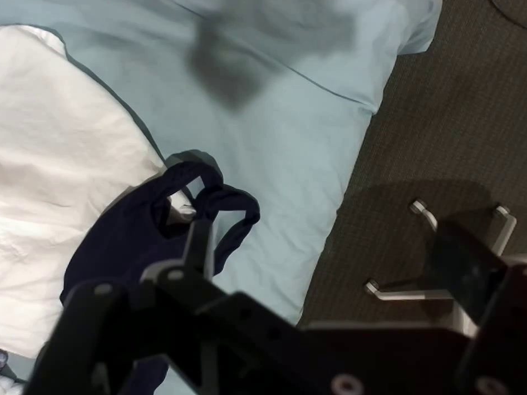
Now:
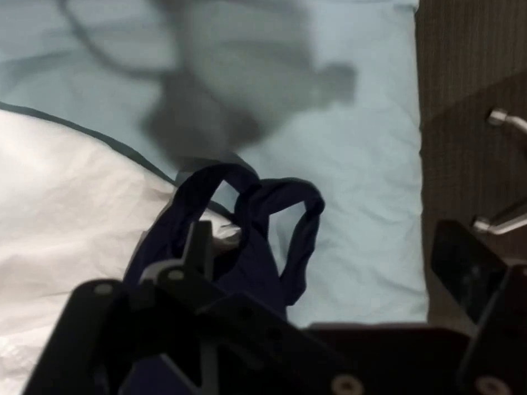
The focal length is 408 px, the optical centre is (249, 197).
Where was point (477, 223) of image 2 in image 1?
[368, 285]
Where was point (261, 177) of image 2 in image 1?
[224, 182]
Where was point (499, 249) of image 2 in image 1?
[375, 313]
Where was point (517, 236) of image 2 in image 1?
[393, 309]
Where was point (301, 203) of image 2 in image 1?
[243, 211]
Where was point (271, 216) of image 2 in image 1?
[220, 211]
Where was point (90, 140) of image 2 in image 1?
[121, 109]
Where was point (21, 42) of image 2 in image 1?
[102, 21]
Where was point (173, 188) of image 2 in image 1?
[163, 165]
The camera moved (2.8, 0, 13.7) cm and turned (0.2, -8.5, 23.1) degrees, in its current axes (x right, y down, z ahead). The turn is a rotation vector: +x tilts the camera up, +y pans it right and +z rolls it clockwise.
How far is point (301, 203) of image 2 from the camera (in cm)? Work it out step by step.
In image 1: (243, 211)
Lens distortion: small
With the camera's turn undone = (243, 211) rotated by (-0.2, 8.5, -23.1) degrees = (309, 202)
Disparity in x = 309 − 301 = 8 px, too small to triangulate
Depth ≈ 39.7 cm
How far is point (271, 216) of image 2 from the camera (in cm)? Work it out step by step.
In image 1: (220, 211)
Lens distortion: small
With the camera's turn undone = (220, 211) rotated by (-0.2, 8.5, -23.1) degrees = (287, 211)
Disparity in x = 287 − 271 = 16 px
Pixels from centre = 287 − 249 = 38 px
Depth = (focal length × move right − pixels from centre × move ahead) ÷ disparity = (408 × 2.8 − 38 × 13.7) ÷ 16 = (1142.4 − 520.6) ÷ 16 = 621.8 ÷ 16 = 38.9 cm
